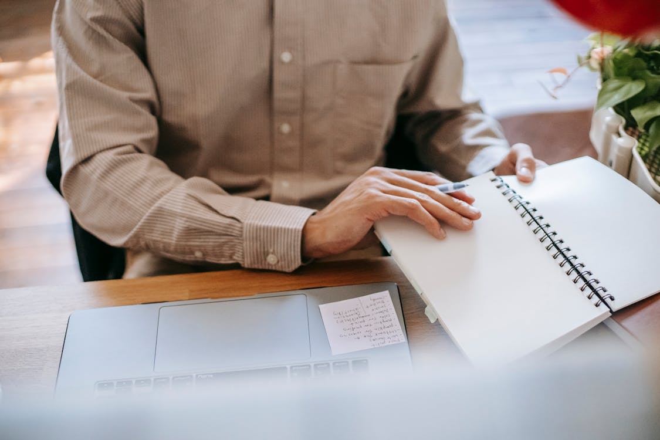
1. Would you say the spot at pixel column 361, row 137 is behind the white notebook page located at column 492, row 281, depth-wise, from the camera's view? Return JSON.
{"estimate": true}
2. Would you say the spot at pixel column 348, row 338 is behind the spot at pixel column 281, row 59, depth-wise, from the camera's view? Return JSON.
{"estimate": false}
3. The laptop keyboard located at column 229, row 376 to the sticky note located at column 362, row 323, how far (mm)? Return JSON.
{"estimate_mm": 147}
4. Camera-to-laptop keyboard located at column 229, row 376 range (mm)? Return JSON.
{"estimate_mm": 790}
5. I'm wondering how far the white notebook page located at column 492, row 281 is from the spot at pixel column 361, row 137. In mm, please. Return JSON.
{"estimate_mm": 334}
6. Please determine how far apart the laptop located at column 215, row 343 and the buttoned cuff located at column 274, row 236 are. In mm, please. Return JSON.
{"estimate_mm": 141}
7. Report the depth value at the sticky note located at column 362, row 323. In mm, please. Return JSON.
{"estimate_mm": 834}
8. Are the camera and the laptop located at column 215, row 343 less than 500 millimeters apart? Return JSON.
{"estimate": false}
